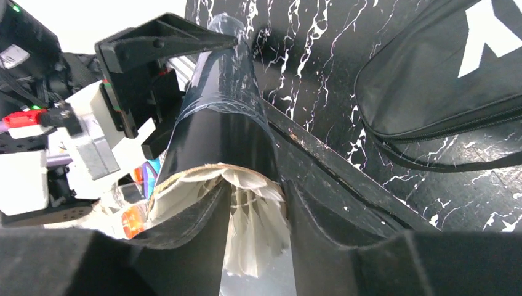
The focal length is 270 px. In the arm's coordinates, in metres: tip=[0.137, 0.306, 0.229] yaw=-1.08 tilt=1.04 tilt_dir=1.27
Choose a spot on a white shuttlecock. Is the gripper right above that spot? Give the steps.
White shuttlecock: at (258, 237)
Spot straight below the gripper: (258, 186)
Offset right in the picture ≈ 0.016 m
Offset up in the picture ≈ -0.020 m
Picture right, in the arm's axes = (cos(yaw), sin(yaw)) = (cos(-1.08), sin(-1.08)) = (0.471, -0.882)
Picture up, in the arm's axes = (-sin(yaw), cos(yaw)) = (0.882, 0.471)
Move = offset right × picture right + offset up × picture up = 0.016 × (0.471, -0.882) + (-0.020) × (0.882, 0.471) = (-0.010, -0.024) m
Target = tip + move = (0.137, 0.306) + (-0.010, -0.024) = (0.127, 0.282) m
Distance to move = √((-0.010)² + (-0.024)²) = 0.026 m
Lined up (within 0.02 m)? 0.026 ≥ 0.02, so no
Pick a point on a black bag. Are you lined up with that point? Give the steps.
Black bag: at (439, 82)
Spot straight below the gripper: (258, 186)
Offset right in the picture ≈ 0.023 m
Offset up in the picture ≈ 0.062 m
Picture right, in the arm's axes = (cos(yaw), sin(yaw)) = (cos(-1.08), sin(-1.08)) = (0.471, -0.882)
Picture up, in the arm's axes = (-sin(yaw), cos(yaw)) = (0.882, 0.471)
Move = offset right × picture right + offset up × picture up = 0.023 × (0.471, -0.882) + 0.062 × (0.882, 0.471) = (0.066, 0.009) m
Target = tip + move = (0.137, 0.306) + (0.066, 0.009) = (0.203, 0.315) m
Distance to move = √(0.066² + 0.009²) = 0.067 m
Lined up (within 0.02 m)? 0.067 ≥ 0.02, so no
